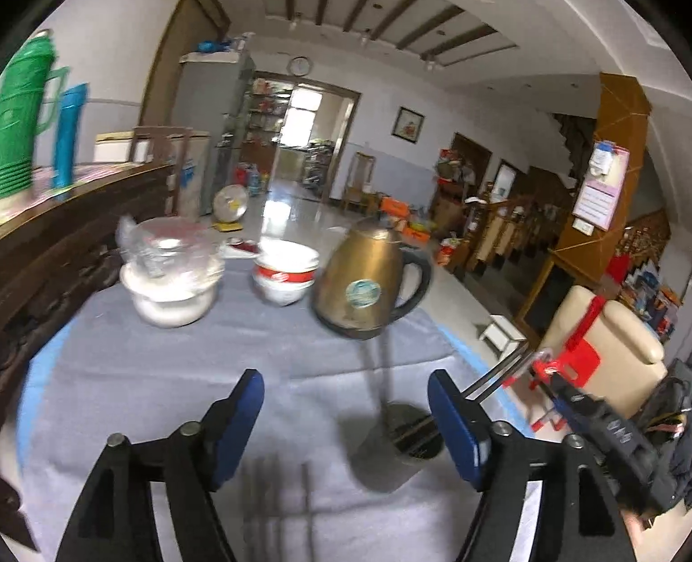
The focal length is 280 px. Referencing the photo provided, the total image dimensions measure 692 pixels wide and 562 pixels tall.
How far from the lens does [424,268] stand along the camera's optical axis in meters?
0.528

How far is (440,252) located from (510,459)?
358.1 centimetres

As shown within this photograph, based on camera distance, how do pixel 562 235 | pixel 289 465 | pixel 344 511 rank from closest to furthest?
pixel 344 511 < pixel 289 465 < pixel 562 235

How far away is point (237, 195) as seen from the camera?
228.3 cm

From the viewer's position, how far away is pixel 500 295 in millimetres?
2522

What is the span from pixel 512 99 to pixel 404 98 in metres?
1.897

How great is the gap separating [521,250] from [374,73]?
3.528 metres

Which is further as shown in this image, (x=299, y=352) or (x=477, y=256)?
(x=477, y=256)

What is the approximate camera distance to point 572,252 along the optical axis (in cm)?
160.5

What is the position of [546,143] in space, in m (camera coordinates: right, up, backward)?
(4.095, 2.918, -4.036)

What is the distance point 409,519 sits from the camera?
0.225m

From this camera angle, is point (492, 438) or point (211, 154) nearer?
point (492, 438)

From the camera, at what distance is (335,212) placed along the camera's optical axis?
421.8 cm

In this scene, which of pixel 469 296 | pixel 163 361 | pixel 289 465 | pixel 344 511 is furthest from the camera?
pixel 469 296

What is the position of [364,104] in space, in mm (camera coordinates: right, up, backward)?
(307, 2888, -3854)

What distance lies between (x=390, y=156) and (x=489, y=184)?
2035mm

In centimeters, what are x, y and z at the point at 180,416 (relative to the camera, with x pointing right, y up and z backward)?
(-20.6, -16.4, -26.6)

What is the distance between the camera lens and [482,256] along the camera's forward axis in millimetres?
3058

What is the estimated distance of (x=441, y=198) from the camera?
476.3 centimetres

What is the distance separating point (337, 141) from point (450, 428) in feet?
15.440

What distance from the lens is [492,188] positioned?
9.118ft

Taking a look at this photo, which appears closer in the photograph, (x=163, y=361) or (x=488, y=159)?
(x=163, y=361)

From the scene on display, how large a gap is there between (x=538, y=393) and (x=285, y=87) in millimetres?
4976
